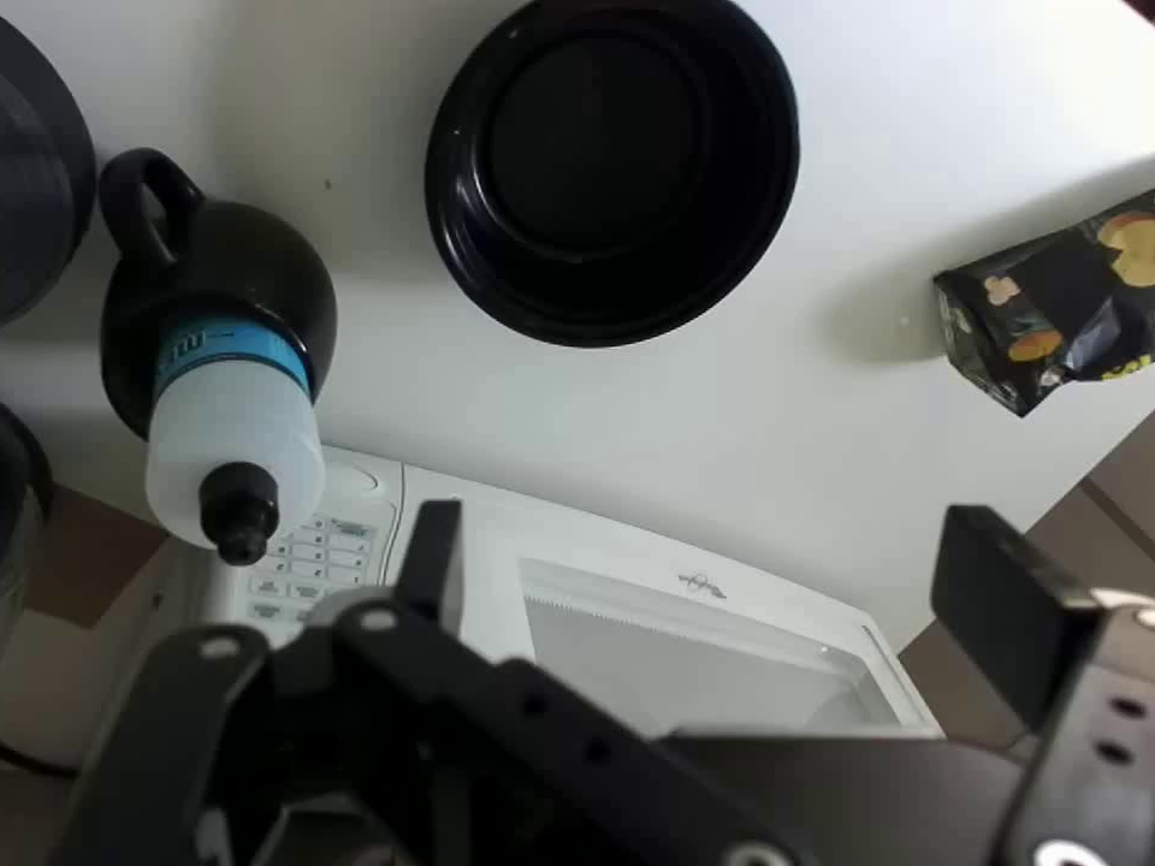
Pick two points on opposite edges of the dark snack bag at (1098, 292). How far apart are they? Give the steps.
Physical size ≈ 9.4 cm
Endpoints: (1077, 223), (1125, 376)
Apparent size = √((1125 - 1077)² + (376 - 223)²) = 160 px
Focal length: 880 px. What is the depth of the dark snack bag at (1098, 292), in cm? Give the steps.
Depth = focal length · physical size / apparent size = 880 · 9.4 / 160 = 51.7 cm
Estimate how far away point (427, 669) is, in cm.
10.3
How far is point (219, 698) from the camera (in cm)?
9.8
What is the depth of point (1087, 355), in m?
0.512
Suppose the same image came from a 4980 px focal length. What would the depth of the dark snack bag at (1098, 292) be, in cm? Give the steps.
Depth = focal length · physical size / apparent size = 4980 · 9.4 / 160 = 292.6 cm
